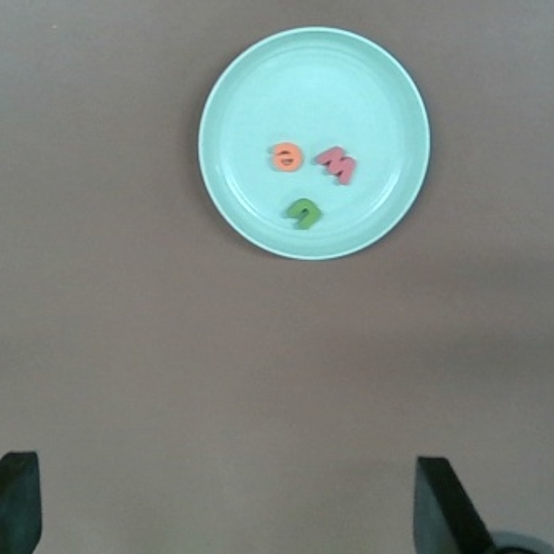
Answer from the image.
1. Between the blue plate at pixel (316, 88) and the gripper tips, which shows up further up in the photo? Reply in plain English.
The blue plate at pixel (316, 88) is further up in the photo.
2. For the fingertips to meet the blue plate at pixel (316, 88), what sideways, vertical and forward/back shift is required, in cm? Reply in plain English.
Looks like 5.1 cm to the right, 14.4 cm up and 41.3 cm forward.
